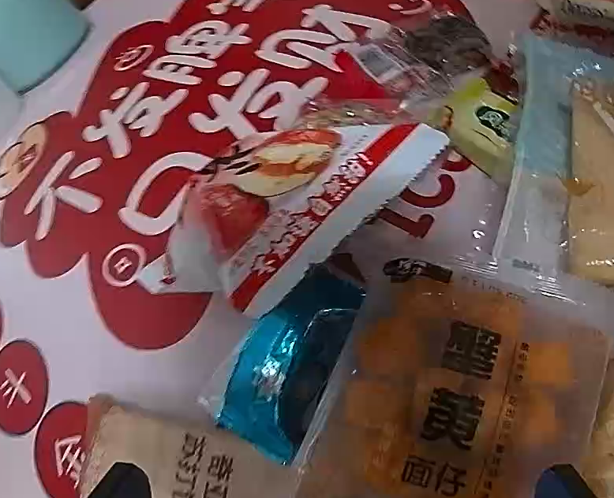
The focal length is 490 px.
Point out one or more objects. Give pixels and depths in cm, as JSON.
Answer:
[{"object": "blue foil packet", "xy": [286, 377], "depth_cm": 17.5}, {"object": "red-striped packet", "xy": [609, 6], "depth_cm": 18.0}, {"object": "red-white packet", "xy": [293, 203], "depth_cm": 15.9}, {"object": "orange cube-snack packet", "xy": [443, 408], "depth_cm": 13.4}, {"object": "beige cracker packet", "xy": [183, 495], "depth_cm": 17.1}, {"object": "teal cup", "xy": [25, 18], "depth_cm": 36.3}]

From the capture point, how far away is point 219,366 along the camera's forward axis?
208 millimetres

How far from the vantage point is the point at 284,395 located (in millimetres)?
173

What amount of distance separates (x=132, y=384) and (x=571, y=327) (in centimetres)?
19.3

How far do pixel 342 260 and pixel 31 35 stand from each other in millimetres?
385

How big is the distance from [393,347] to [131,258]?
0.553ft

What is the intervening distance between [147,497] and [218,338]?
11.6 centimetres

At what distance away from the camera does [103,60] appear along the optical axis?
1.281ft

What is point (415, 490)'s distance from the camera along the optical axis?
4.97 inches

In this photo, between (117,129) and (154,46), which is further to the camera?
(154,46)

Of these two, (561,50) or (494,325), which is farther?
(561,50)

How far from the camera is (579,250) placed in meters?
0.17

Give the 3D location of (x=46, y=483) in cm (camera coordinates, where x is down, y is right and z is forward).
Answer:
(11.5, -14.0, 20.6)

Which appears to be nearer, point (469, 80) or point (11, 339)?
point (469, 80)

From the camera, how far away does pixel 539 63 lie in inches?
7.88

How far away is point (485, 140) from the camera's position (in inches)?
8.40

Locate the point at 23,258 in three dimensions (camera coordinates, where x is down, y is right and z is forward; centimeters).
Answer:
(-0.2, -19.3, 29.2)

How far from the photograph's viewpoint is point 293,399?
0.561 ft
